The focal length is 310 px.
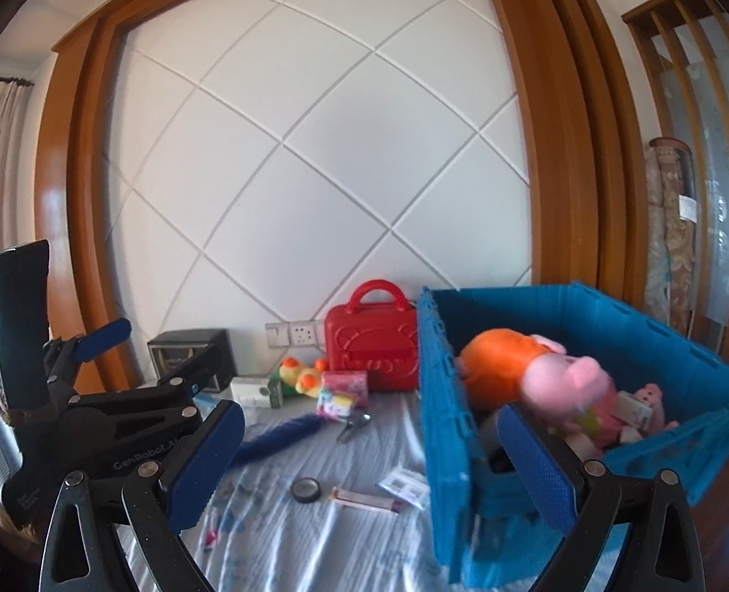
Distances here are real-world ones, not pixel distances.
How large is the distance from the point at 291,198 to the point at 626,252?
1.07 metres

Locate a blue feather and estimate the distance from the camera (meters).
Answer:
(278, 438), 0.624 meters

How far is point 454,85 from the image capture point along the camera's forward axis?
0.76 metres

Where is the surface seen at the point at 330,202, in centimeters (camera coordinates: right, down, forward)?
(-9.8, -26.7, 85.6)

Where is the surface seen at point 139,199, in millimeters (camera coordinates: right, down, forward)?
(-785, -349, 833)

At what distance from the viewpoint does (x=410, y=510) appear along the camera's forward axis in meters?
0.42

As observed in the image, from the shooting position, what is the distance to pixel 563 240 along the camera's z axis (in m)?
0.76

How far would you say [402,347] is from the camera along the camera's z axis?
766mm

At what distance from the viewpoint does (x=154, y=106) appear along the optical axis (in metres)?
0.75

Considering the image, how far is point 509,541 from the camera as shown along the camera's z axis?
189mm

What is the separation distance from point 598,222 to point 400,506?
90.1 centimetres

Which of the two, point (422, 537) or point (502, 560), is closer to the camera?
point (502, 560)

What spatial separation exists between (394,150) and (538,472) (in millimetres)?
883

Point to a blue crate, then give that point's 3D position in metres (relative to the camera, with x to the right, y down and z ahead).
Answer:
(443, 396), at (0.076, 0.097, 0.283)

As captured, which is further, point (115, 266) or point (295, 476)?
point (115, 266)

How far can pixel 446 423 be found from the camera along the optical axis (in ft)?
0.80

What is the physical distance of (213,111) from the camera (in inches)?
30.55

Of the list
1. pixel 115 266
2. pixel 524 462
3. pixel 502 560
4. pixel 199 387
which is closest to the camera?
pixel 524 462

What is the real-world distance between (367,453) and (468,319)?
37.6 cm
